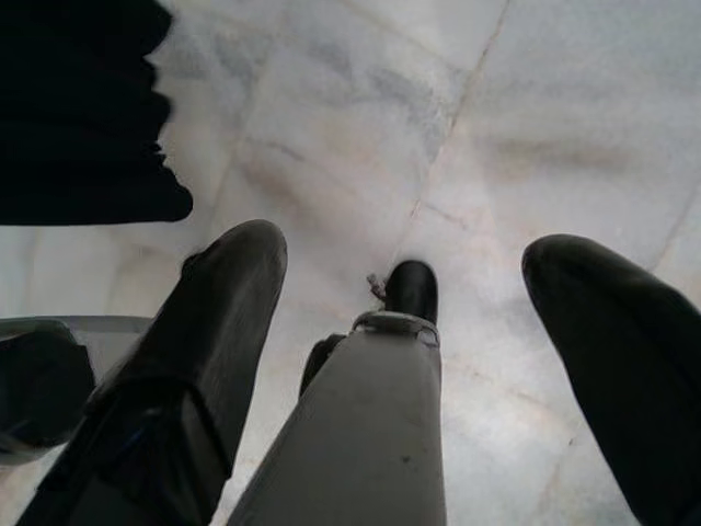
The spot at (25,261) and the spot at (197,320): which one is nearer to the camera?
Answer:
the spot at (197,320)
How much distance separates the camera from the spot at (508,345) (centimetres)?
Answer:
59.5 cm
i need the depth for the spot at (539,393)
(in centimetres)
Answer:
59.1 cm
